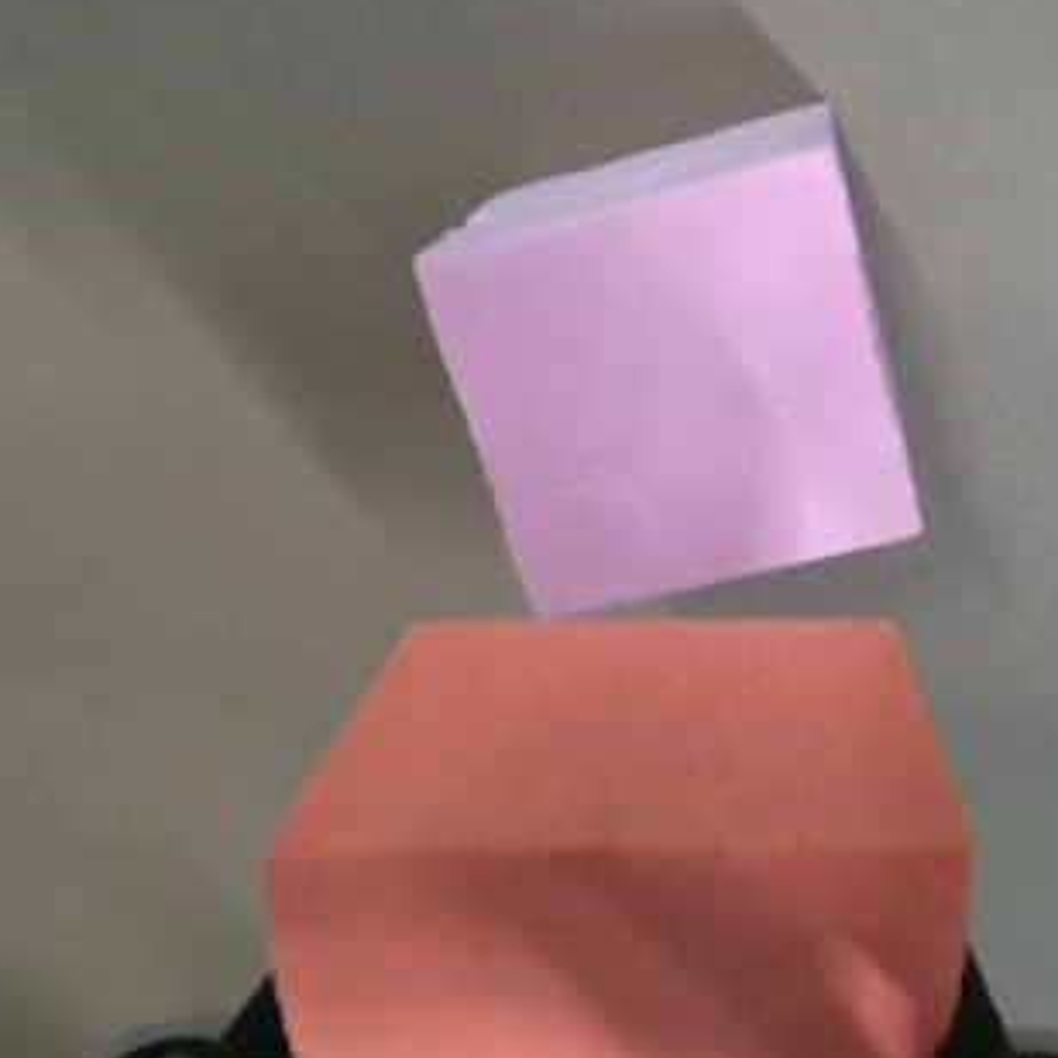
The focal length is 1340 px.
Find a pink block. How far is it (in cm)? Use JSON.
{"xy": [674, 355], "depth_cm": 19.0}
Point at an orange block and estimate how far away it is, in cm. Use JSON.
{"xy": [613, 973], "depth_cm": 11.5}
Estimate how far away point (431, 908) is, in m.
0.114
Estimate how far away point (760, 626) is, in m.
0.162
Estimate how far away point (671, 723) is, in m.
0.137
